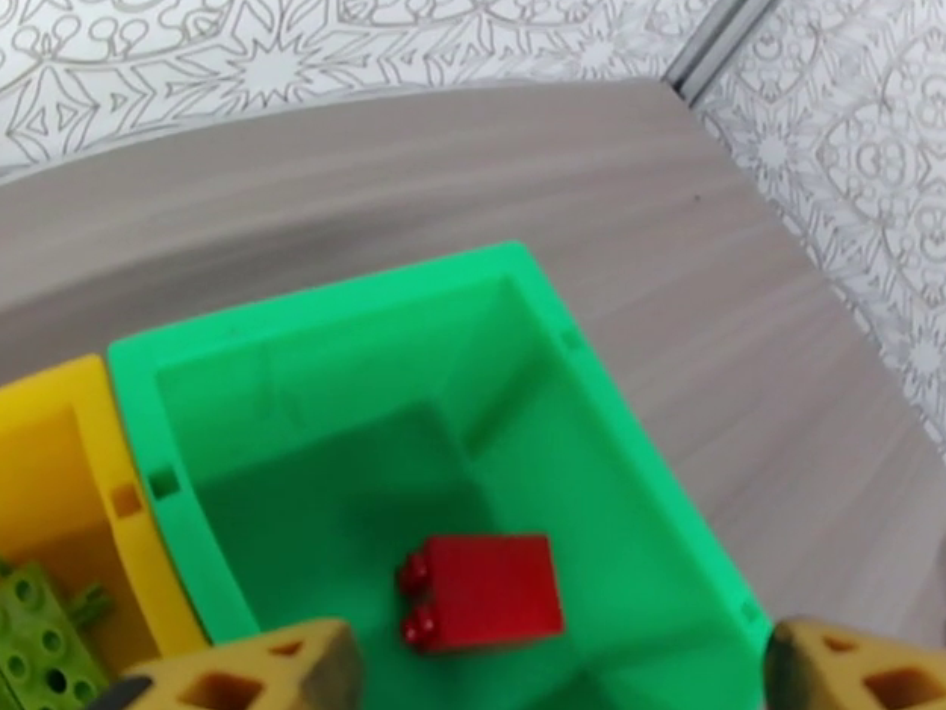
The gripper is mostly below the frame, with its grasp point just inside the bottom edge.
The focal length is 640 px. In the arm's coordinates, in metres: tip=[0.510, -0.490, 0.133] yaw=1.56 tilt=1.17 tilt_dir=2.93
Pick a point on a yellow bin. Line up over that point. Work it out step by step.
Yellow bin: at (74, 418)
Where the gripper would land: (402, 699)
Gap right in the picture ≈ -0.099 m
Gap up in the picture ≈ 0.038 m
Picture right, in the arm's axes = (cos(yaw), sin(yaw)) = (cos(1.56), sin(1.56)) = (0.011, 1.000)
Picture up, in the arm's axes = (-sin(yaw), cos(yaw)) = (-1.000, 0.011)
Move = gap right × picture right + gap up × picture up = -0.099 × (0.011, 1.000) + 0.038 × (-1.000, 0.011) = (-0.039, -0.099) m
Target = tip + move = (0.510, -0.490) + (-0.039, -0.099) = (0.471, -0.589) m
Distance to move = √((-0.039)² + (-0.099)²) = 0.106 m
Already lined up (within 0.02 m)? 0.106 ≥ 0.02, so no
